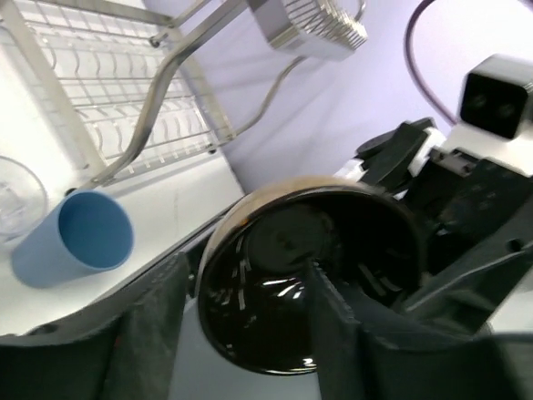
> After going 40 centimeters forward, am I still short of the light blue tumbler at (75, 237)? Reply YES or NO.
NO.
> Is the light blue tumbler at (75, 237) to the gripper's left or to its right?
Left.
